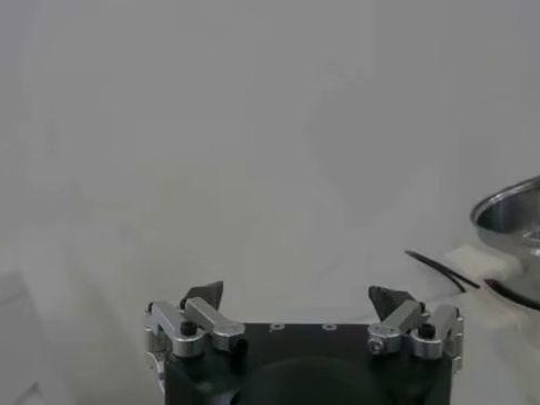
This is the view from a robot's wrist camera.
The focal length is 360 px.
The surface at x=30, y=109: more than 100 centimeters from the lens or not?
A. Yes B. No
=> B
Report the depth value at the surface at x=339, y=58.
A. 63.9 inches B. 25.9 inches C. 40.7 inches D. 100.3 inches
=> B
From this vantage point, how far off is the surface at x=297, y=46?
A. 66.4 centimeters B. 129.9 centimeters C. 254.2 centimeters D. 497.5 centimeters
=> A
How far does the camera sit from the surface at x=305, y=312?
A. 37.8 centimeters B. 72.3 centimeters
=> B
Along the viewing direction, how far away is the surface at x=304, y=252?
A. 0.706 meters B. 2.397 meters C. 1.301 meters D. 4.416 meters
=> A
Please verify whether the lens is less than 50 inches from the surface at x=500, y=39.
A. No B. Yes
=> B
